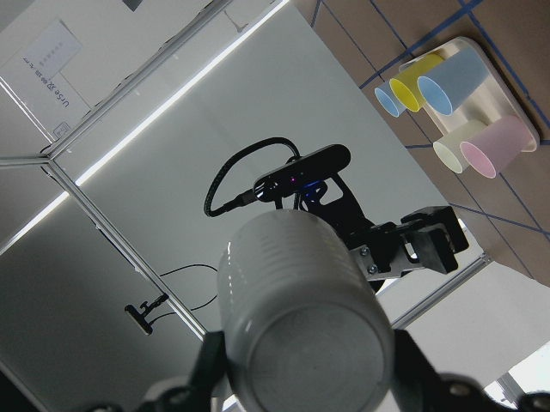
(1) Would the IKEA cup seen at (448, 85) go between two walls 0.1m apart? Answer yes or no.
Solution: yes
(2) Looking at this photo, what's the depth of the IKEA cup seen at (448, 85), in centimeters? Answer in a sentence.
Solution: Along the camera's viewing axis, the IKEA cup seen at (448, 85) is 58.1cm out.
